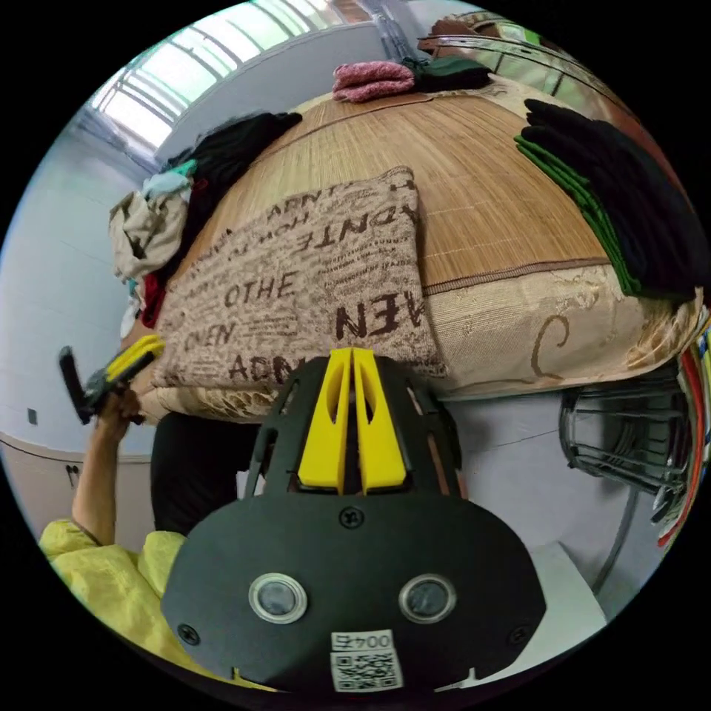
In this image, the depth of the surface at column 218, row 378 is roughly 215 mm.
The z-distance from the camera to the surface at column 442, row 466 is 63 mm.
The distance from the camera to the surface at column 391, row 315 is 149 mm.
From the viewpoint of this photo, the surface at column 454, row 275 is 163 mm away.
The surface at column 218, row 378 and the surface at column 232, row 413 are 127 mm apart.
